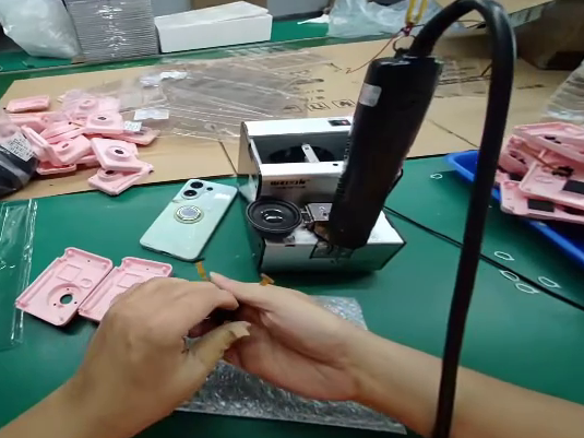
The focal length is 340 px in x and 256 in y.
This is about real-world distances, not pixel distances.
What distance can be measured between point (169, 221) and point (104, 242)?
92 millimetres

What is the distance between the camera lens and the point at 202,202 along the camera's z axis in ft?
1.533

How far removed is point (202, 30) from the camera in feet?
3.181

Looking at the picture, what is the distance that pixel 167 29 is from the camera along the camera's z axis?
93.2cm

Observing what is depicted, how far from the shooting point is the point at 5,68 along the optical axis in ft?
2.917

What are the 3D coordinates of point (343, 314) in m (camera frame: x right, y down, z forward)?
(0.039, 0.118, 0.398)

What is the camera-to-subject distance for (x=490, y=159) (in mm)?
183

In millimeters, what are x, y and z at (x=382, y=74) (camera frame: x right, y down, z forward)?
(54, -118, 226)

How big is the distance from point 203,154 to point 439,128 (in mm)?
418

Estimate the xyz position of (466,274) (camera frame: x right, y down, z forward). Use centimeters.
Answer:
(7.7, 3.2, 21.8)

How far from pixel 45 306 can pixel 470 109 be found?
0.853 m

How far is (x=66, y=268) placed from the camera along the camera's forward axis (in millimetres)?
352

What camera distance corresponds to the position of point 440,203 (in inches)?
21.63

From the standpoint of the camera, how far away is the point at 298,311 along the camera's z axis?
0.267 metres

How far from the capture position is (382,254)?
420mm

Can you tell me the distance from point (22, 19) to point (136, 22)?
0.419 metres
